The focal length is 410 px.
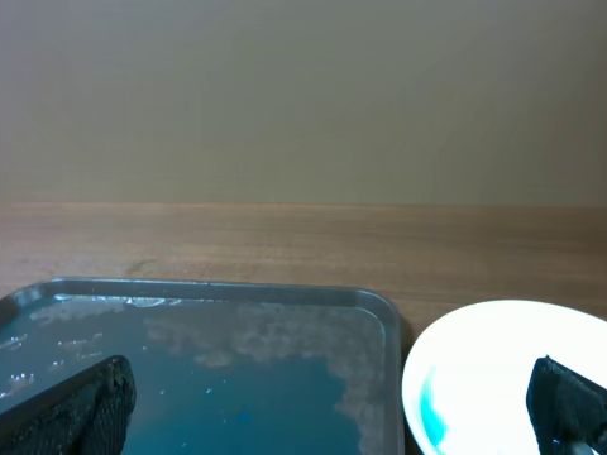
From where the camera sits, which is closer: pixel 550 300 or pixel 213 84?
pixel 550 300

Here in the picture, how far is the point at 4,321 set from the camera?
0.427 metres

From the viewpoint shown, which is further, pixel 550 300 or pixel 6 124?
pixel 6 124

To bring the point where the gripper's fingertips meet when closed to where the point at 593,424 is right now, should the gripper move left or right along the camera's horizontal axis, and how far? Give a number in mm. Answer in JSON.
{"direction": "right", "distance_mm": 45}

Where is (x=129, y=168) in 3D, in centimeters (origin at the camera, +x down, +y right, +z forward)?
(-9.4, -27.6, 67.3)

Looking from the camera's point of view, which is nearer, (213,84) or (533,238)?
(533,238)

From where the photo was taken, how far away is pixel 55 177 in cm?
70.8

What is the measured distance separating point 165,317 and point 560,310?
0.358m

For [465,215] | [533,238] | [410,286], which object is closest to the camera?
[410,286]

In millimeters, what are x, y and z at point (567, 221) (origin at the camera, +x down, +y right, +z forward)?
(-8, 353, 522)

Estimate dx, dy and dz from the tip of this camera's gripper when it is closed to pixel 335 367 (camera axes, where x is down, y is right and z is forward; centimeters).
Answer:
(7.9, 2.0, 23.7)

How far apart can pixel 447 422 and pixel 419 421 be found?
0.028 metres

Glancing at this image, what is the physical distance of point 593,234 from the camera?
0.490 m

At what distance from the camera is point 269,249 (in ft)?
1.707

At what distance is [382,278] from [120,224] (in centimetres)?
40.7

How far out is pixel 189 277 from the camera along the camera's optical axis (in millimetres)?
478

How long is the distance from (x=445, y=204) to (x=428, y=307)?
251 mm

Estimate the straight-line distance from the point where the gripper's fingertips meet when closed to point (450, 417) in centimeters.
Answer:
23.1

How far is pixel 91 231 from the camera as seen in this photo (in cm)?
60.9

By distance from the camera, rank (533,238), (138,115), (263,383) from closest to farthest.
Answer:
(263,383) → (533,238) → (138,115)

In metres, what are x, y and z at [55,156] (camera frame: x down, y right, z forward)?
(-0.116, -0.401, 0.688)

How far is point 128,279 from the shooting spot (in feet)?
1.499

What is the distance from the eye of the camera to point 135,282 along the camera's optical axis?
1.480ft

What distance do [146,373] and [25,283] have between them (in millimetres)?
253

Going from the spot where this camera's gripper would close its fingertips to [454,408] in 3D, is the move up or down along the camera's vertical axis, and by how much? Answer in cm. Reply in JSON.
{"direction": "down", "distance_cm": 9.6}

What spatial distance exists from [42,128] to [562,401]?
30.43 inches

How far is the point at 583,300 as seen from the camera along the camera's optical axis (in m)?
0.379
